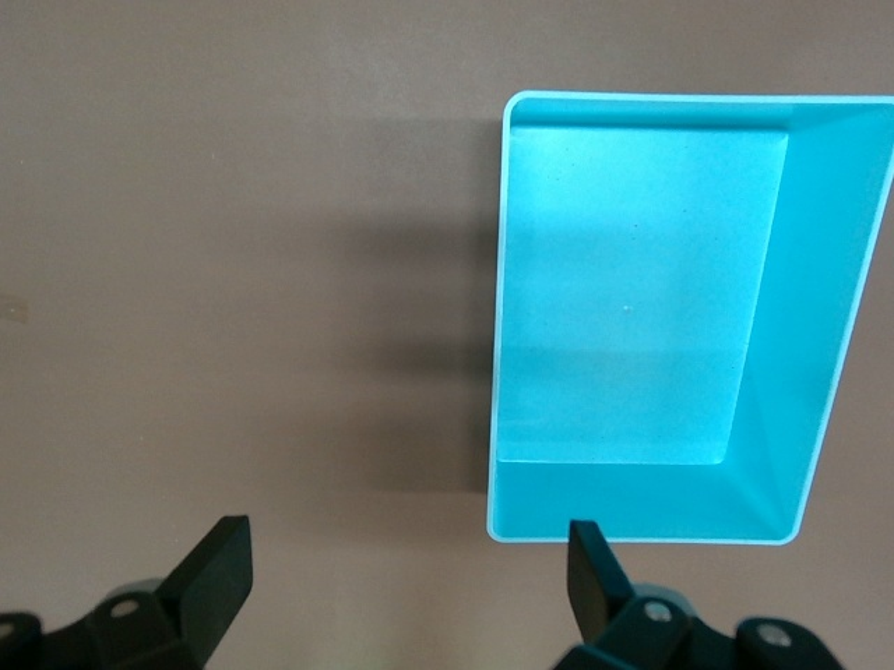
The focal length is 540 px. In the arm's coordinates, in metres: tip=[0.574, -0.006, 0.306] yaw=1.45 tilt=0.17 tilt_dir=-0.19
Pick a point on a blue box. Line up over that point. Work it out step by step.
Blue box: at (824, 321)
Where the gripper would land: (437, 304)
Error right in the image: about 0.277 m
Error up in the image: about 0.002 m
Image right, in the arm's axes = (cos(yaw), sin(yaw)) = (cos(1.45), sin(1.45)) = (0.121, 0.993)
Image up, in the arm's axes = (-sin(yaw), cos(yaw)) = (-0.993, 0.121)
Move = error right * image right + error up * image up = 0.277 * (0.121, 0.993) + 0.002 * (-0.993, 0.121) = (0.032, 0.275) m
New position = tip + move = (0.574, -0.006) + (0.032, 0.275) = (0.606, 0.269) m
Distance to move = sqrt(0.032^2 + 0.275^2) = 0.277 m
Lined up already (within 0.02 m)? 0.277 >= 0.02, so no
